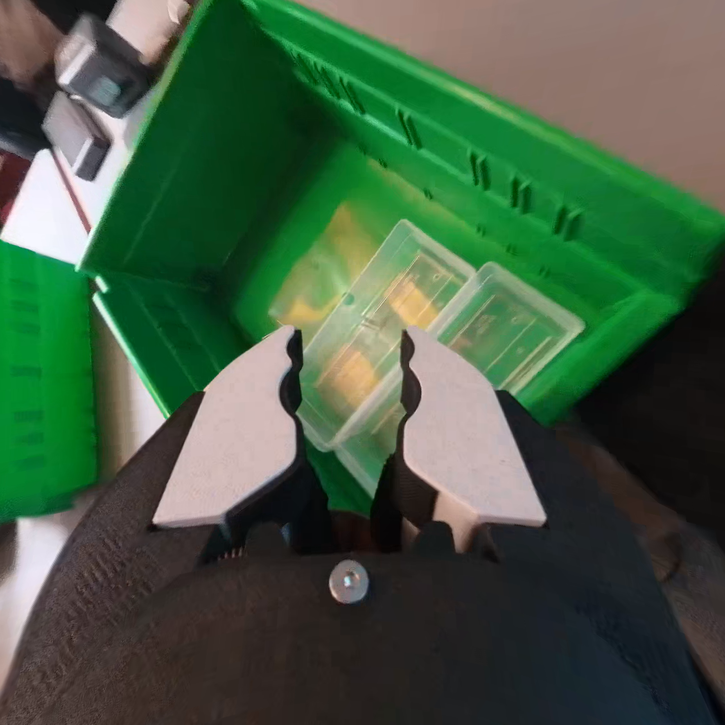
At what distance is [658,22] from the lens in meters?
0.181

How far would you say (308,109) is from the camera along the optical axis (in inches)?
10.13

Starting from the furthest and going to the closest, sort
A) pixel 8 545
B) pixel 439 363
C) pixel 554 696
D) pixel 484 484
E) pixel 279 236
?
pixel 8 545, pixel 279 236, pixel 439 363, pixel 484 484, pixel 554 696

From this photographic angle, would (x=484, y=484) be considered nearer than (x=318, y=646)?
No

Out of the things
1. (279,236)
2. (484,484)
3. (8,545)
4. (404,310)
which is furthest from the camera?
(8,545)

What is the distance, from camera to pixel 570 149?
10.9 centimetres

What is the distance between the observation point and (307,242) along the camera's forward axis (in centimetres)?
27.1

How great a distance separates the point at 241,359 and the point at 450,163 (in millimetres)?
149

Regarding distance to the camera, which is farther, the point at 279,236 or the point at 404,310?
the point at 279,236

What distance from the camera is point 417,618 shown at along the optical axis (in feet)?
0.153

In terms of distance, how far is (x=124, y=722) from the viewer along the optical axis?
3.8 cm

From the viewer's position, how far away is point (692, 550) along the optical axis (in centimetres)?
16.6

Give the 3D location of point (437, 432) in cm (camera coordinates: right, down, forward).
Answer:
(1.8, 1.7, 8.0)

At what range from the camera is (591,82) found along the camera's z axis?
0.193m

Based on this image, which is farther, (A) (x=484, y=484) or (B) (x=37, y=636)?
(A) (x=484, y=484)

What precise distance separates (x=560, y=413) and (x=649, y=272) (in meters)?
0.065

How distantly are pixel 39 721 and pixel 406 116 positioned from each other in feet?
0.700

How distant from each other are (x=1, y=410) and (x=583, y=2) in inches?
21.90

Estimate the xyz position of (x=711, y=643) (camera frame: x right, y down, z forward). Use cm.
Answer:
(15.7, 12.7, 15.9)

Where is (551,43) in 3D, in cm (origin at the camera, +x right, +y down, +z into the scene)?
(11.5, -19.7, 20.2)

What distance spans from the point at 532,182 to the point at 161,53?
46.8 centimetres

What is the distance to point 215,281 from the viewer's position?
315 mm

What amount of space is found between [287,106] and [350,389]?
0.224 m
